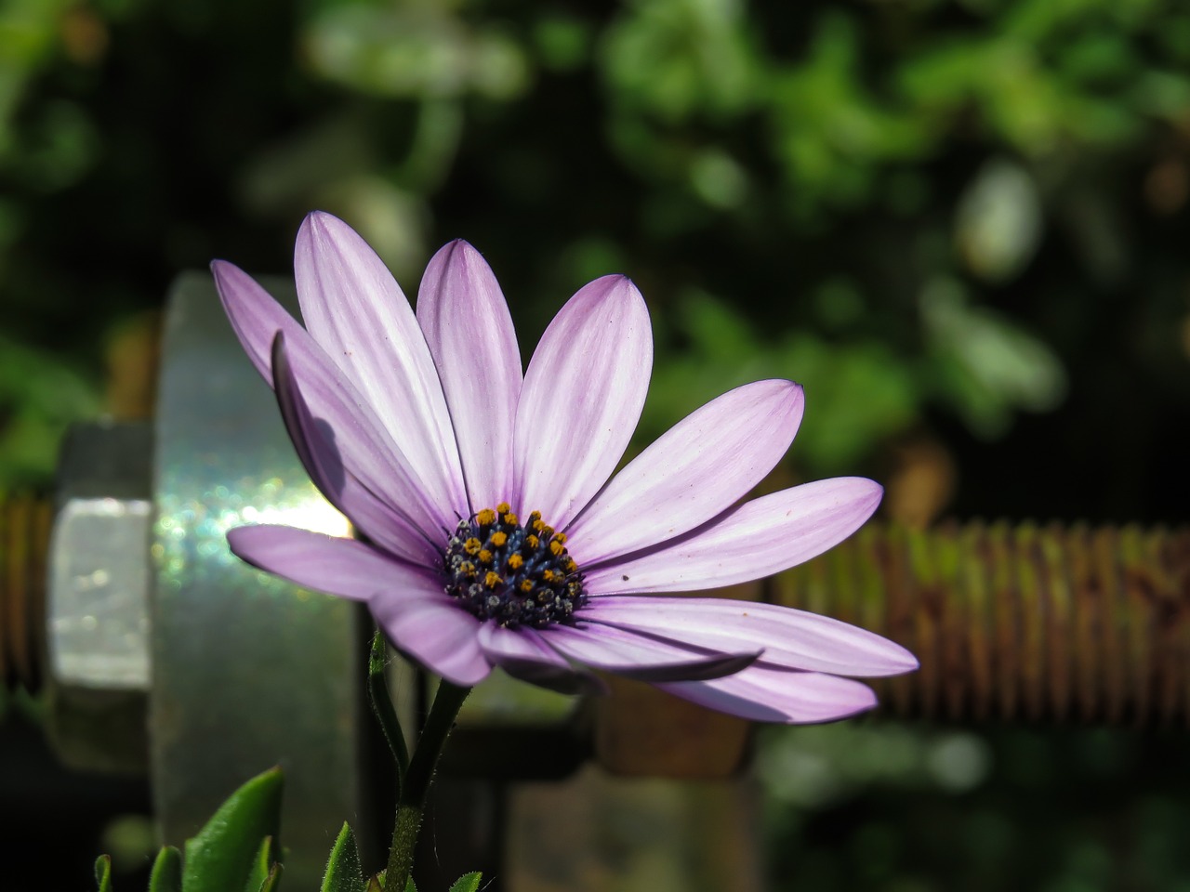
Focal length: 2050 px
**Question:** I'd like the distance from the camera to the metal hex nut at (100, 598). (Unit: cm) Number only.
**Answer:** 20.0

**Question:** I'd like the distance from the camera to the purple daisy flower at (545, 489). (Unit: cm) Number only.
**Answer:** 17.3

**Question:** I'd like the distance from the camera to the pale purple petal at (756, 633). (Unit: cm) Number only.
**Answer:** 15.2

